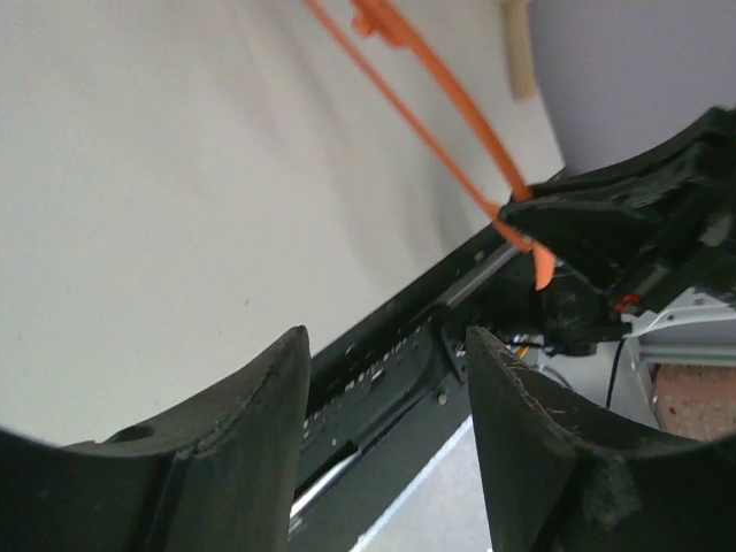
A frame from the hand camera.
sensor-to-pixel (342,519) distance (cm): 42.1
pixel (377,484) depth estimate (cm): 44.8
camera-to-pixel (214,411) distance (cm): 8.6
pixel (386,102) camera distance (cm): 49.8
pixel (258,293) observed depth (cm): 39.9
